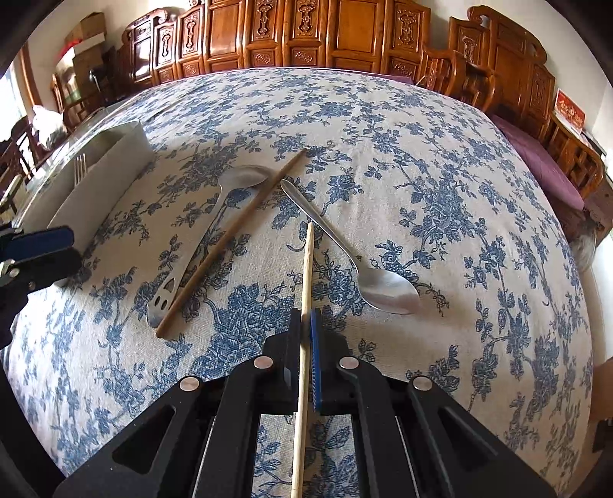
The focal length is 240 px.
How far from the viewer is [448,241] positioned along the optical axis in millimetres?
160

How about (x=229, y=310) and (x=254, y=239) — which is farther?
(x=254, y=239)

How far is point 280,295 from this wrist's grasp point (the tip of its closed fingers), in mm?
23

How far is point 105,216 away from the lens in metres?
0.18

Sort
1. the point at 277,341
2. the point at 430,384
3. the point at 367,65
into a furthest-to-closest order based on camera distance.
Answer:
the point at 367,65
the point at 277,341
the point at 430,384

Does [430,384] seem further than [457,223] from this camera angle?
No

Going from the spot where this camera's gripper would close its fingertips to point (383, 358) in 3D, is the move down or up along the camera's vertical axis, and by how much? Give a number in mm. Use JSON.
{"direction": "down", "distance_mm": 18}

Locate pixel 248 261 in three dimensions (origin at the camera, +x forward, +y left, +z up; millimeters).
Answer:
(151, 37, -2)

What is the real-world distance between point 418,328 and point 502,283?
0.09 metres

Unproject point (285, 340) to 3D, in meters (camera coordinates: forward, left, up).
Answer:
(0.096, 0.008, -0.035)

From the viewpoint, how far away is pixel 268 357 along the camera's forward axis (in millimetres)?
81

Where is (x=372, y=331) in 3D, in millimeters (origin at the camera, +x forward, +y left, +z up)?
(126, -38, -41)

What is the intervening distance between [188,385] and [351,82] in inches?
20.87

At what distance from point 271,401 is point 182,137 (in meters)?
0.32

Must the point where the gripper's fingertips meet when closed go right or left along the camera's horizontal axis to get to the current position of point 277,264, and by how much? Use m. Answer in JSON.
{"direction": "left", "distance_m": 0.019}

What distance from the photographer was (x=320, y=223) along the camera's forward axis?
0.552 feet

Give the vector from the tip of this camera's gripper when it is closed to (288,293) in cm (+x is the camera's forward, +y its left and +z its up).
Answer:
(1.0, 1.1, 1.6)

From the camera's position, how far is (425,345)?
119 millimetres

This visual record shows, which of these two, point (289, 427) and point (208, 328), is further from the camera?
point (208, 328)

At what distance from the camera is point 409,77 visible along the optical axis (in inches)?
31.21

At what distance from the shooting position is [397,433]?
0.153 ft

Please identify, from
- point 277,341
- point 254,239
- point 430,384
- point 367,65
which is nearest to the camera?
point 430,384

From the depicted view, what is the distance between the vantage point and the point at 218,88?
1.255 ft

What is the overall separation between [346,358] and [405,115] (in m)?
0.36

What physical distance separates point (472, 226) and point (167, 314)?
0.25m

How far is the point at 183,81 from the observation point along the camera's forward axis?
1.589 ft

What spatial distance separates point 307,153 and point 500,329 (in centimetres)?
22.8
